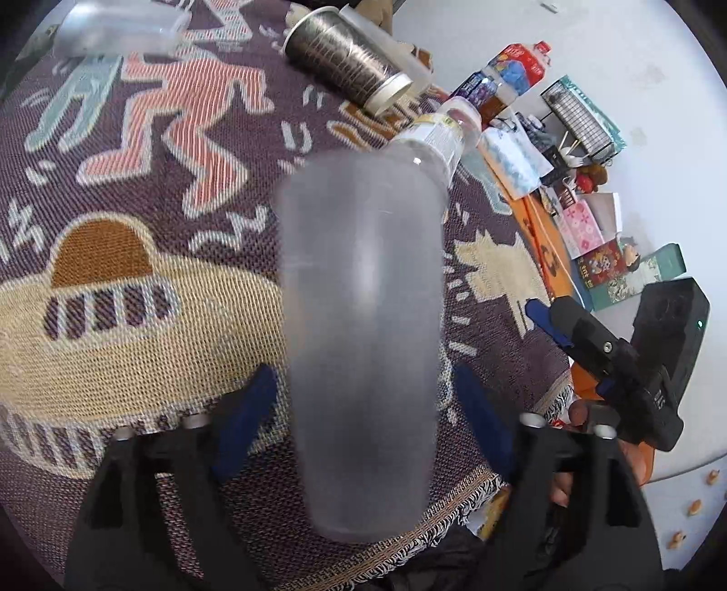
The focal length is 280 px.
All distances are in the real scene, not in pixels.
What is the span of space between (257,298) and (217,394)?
2.17 inches

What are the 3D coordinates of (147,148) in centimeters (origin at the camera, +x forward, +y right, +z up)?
(12.7, -14.5, 9.6)

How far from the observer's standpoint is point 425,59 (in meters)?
0.426

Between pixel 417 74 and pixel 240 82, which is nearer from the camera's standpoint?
pixel 240 82

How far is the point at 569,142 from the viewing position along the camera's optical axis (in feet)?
1.805

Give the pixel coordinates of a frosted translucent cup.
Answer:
(361,336)

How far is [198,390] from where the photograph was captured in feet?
0.360

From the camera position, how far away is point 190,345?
4.51 inches

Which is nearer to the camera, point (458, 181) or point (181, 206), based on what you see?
point (181, 206)

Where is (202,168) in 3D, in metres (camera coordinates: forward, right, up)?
(0.145, -0.103, 0.079)

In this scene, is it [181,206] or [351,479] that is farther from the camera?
[181,206]

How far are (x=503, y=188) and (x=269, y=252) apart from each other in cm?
45.8

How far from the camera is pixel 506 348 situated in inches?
9.98

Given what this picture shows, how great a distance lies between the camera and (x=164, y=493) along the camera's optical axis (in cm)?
7.9

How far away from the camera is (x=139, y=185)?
0.119 m

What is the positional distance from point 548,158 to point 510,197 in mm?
350

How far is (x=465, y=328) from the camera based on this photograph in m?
0.227

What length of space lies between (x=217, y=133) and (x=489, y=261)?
0.290 metres
